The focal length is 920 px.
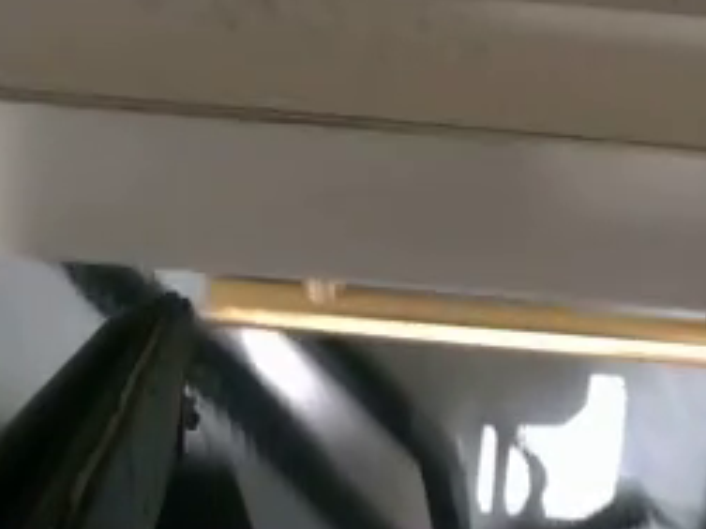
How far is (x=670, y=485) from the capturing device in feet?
2.21

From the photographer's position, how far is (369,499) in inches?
17.38

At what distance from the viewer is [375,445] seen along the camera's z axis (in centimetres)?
44.5

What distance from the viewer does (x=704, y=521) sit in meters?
0.68

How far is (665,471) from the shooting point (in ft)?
2.21
